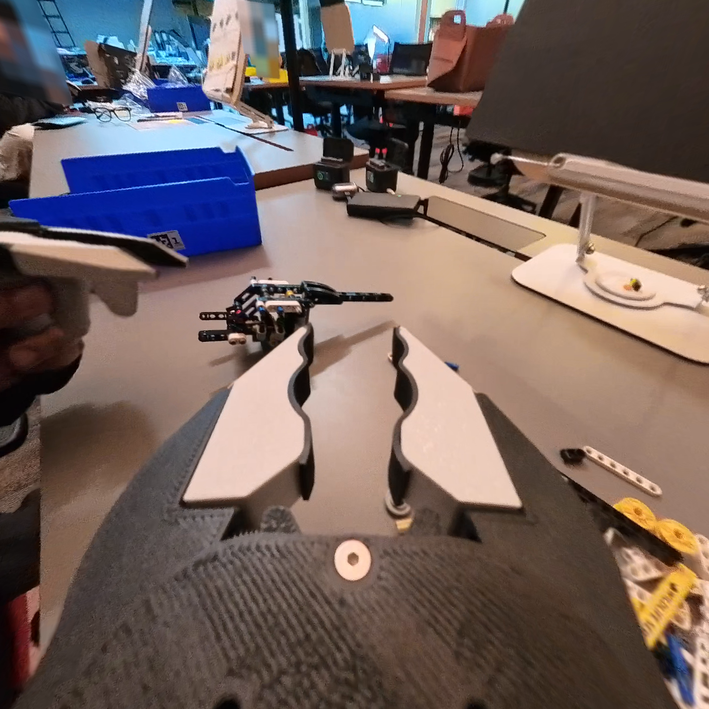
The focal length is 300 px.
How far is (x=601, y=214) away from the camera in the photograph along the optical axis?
2.395 m

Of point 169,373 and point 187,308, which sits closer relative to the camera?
point 169,373

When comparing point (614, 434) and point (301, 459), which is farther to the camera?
point (614, 434)

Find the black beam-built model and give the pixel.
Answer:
[276, 311]

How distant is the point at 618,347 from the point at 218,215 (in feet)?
1.719

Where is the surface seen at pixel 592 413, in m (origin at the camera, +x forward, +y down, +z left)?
(0.255, 0.051, -0.204)

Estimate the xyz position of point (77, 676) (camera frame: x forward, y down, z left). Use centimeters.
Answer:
(4.0, 4.4, 3.7)

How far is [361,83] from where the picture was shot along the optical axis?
2.021 meters

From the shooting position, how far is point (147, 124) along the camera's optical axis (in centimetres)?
116.4

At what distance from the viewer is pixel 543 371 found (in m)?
0.289

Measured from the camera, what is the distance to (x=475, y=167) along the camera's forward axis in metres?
3.226

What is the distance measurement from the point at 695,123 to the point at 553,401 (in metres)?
0.247

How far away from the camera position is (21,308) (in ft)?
0.583

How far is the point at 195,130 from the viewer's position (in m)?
1.076

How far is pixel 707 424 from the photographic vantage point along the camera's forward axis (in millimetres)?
245

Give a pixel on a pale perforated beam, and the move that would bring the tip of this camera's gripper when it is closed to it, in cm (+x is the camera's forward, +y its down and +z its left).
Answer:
(622, 475), offset (6.1, 10.2, -19.3)

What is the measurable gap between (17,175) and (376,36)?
17.694 feet

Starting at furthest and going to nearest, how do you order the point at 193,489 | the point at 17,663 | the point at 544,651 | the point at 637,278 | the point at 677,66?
1. the point at 637,278
2. the point at 677,66
3. the point at 17,663
4. the point at 193,489
5. the point at 544,651

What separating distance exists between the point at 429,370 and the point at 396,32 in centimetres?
709.2
